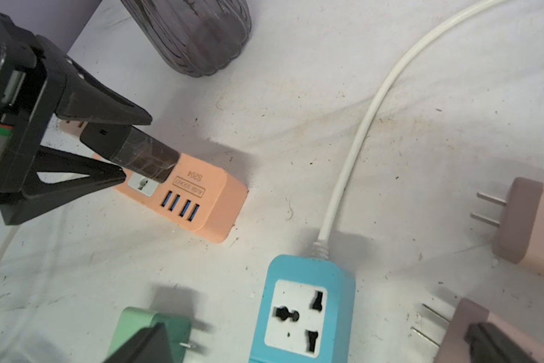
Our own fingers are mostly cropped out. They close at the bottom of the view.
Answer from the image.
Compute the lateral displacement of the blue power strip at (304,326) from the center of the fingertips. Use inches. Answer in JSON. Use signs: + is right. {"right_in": -0.2}
